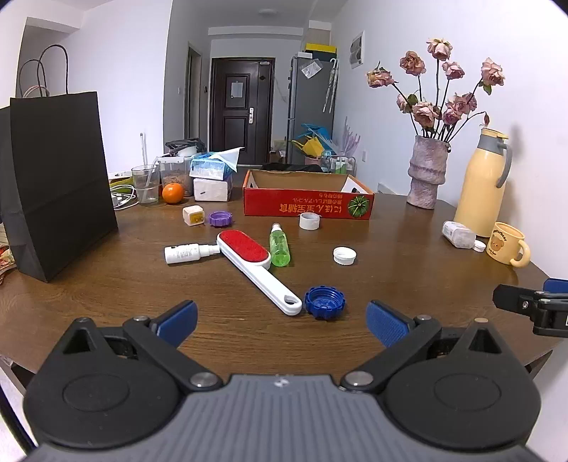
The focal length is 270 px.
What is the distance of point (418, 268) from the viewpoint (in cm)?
46.5

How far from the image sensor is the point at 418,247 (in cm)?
55.0

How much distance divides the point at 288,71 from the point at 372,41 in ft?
9.731

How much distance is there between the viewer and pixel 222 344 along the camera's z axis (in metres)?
0.288

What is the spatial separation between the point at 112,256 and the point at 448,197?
125.3 cm

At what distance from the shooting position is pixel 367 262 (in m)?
0.481

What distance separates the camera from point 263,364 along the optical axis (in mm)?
267

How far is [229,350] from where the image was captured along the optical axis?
28.1cm

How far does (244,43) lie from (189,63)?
4.524 feet

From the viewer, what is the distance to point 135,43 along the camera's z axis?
2058mm

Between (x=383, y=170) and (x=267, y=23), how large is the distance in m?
3.756

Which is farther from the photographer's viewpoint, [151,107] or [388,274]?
[151,107]

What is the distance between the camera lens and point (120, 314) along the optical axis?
1.007 feet

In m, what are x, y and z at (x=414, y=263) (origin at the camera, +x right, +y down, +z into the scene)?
(0.260, 0.053, 0.482)

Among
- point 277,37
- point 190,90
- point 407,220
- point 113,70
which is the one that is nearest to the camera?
point 407,220

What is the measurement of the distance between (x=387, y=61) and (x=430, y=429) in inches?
82.52

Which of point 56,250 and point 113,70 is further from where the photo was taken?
point 113,70

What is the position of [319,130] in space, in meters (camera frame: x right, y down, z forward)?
(0.402, -1.173, 2.766)

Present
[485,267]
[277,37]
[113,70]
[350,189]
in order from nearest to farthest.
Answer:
[485,267]
[350,189]
[113,70]
[277,37]

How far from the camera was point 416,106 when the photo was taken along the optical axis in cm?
59.8

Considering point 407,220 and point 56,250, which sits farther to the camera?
point 407,220

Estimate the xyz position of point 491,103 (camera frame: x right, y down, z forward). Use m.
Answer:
(0.781, -0.500, 0.665)

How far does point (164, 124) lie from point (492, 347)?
319.2 centimetres
